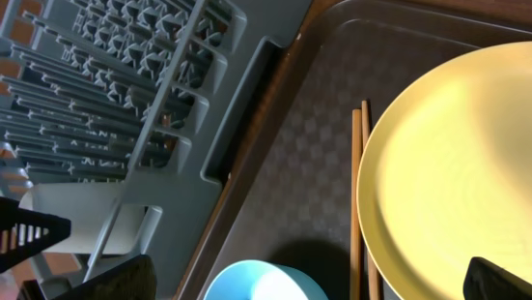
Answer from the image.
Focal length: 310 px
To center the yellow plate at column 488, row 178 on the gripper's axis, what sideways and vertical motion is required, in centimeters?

The in-plane displacement from the gripper axis to the yellow plate at column 488, row 178 amounts to 12 cm right and 2 cm down.

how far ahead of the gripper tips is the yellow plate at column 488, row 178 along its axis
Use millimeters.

Ignoring sideways offset, the yellow plate at column 488, row 178 is ahead of the fingertips along the gripper's pointing direction by 115 mm.

